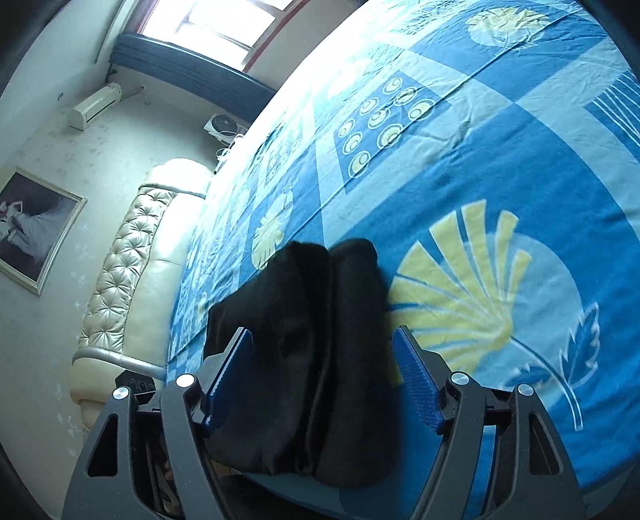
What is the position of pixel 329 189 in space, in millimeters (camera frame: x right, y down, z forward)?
(7, -93, 279)

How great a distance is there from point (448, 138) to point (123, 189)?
228.2cm

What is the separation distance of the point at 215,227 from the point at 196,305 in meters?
0.336

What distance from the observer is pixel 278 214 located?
37.9 centimetres

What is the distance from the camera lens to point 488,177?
0.123m

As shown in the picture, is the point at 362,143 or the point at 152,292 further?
the point at 152,292

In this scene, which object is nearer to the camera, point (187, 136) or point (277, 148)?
point (277, 148)

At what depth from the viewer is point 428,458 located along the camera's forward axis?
97 mm

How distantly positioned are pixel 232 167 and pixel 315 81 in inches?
28.76

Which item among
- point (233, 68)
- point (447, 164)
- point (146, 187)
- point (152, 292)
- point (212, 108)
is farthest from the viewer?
point (212, 108)

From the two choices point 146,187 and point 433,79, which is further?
point 146,187

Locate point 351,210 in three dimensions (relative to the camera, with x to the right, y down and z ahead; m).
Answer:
(0.027, -0.056, 0.230)

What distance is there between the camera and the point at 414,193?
0.563ft

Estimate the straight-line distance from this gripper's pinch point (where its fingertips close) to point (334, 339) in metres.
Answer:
0.025

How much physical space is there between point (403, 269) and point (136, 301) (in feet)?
4.556

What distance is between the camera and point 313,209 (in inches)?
11.56

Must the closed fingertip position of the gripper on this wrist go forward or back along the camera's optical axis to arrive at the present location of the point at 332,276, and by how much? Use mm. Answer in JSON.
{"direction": "forward", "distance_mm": 39}

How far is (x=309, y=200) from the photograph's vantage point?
1.014 feet

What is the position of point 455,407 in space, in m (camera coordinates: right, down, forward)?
(0.043, 0.045, 0.061)

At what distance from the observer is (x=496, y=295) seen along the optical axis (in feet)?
0.346

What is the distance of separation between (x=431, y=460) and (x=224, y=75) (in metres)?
3.198

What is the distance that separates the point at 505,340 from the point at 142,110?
3.423 metres

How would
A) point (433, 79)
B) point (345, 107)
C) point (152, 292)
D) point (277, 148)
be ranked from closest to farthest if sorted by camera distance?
point (433, 79) → point (345, 107) → point (277, 148) → point (152, 292)

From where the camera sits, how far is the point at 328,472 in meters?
0.109

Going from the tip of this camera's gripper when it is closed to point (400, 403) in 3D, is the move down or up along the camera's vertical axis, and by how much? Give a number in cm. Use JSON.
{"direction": "down", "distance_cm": 4.6}

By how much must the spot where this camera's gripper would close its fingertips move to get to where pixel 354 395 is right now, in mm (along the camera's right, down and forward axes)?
(17, 37, -3)

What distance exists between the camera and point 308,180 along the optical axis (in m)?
0.336
